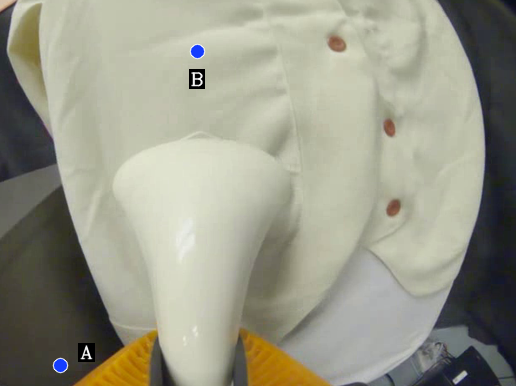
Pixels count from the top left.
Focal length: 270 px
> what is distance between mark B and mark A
0.240 metres
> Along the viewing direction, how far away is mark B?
0.144 metres
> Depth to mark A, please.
0.102 metres
